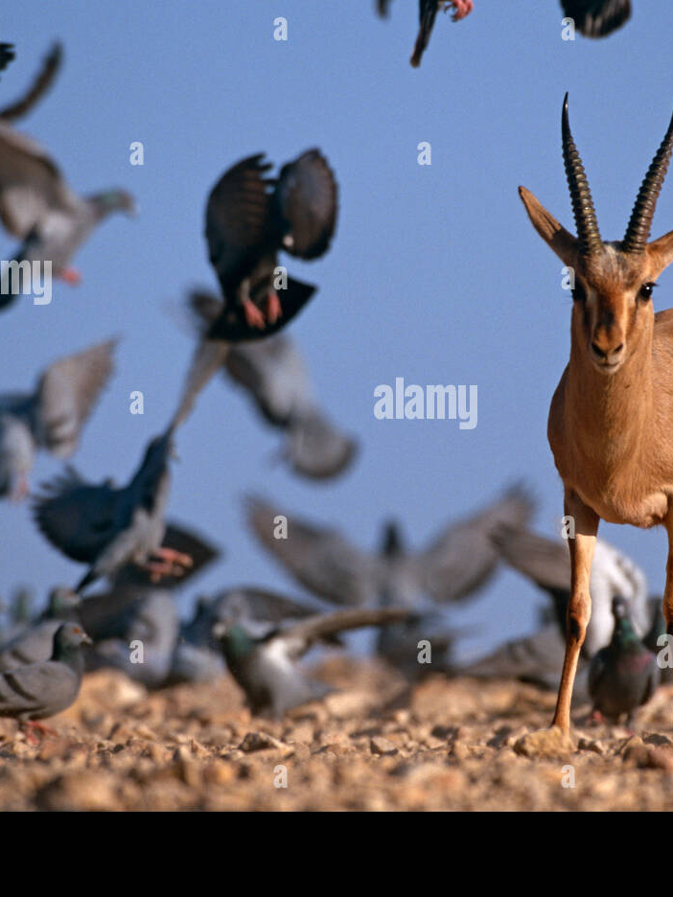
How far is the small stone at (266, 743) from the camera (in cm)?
706.2
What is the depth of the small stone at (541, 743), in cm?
656.6
